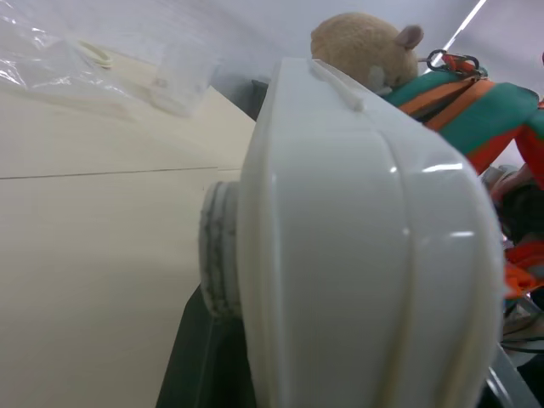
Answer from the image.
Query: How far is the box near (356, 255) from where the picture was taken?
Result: I'd estimate 57 mm.
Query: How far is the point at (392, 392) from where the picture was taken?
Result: I'd estimate 57 mm.
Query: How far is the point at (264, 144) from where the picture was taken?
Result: I'd estimate 67 mm.
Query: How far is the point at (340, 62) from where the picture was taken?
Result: I'd estimate 219 mm.
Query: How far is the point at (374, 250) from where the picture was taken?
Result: I'd estimate 57 mm.
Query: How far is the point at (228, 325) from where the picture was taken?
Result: I'd estimate 65 mm.
